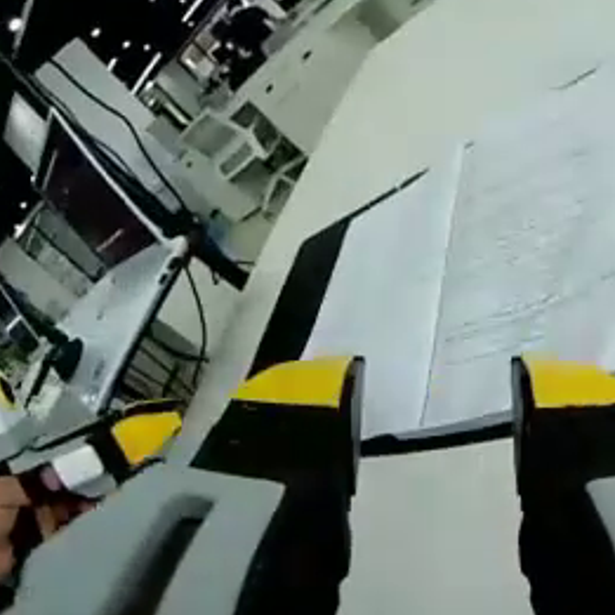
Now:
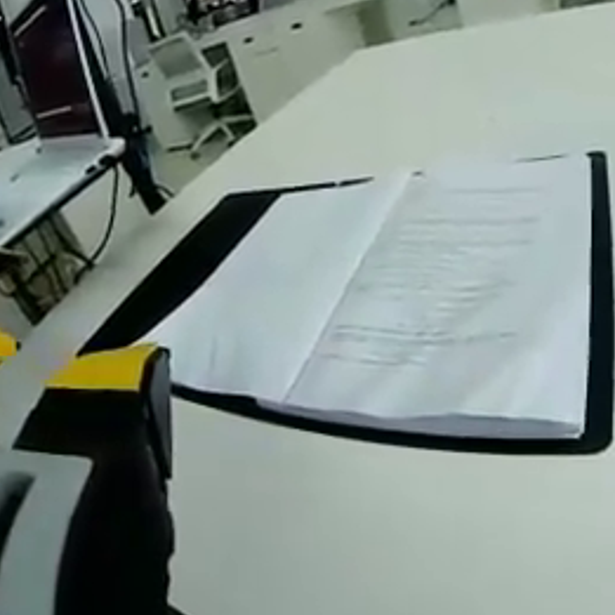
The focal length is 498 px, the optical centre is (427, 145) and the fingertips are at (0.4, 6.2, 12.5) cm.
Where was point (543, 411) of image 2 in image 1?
out of view
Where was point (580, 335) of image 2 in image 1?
out of view
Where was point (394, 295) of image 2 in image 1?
[490, 277]
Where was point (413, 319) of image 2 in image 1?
[516, 294]
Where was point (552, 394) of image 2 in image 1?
out of view
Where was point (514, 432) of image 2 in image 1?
out of view
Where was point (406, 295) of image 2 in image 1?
[501, 272]
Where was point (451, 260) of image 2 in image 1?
[531, 218]
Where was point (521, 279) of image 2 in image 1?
[606, 210]
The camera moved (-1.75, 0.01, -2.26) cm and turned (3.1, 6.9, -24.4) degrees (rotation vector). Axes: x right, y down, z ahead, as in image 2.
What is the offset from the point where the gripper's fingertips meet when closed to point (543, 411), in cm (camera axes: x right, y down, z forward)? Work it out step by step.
Same point in image 1: out of view, so can't triangulate
Depth ≈ 22.9 cm
Right of the camera ≈ 6.0 cm
Down from the camera ≈ 13.9 cm
From the fingertips = (right, down, depth) - fingertips = (6.0, 13.9, 22.9) - (0.4, 6.2, 12.5) = (5.6, 7.7, 10.4) cm
Between the fingers? no
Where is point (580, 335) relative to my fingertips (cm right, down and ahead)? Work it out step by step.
Same point in image 1: out of view, so can't triangulate
Depth ≈ 27.1 cm
Right of the camera ≈ 9.1 cm
Down from the camera ≈ 11.3 cm
From the fingertips = (right, down, depth) - fingertips = (9.1, 11.3, 27.1) - (0.4, 6.2, 12.5) = (8.7, 5.1, 14.6) cm
Between the fingers? no
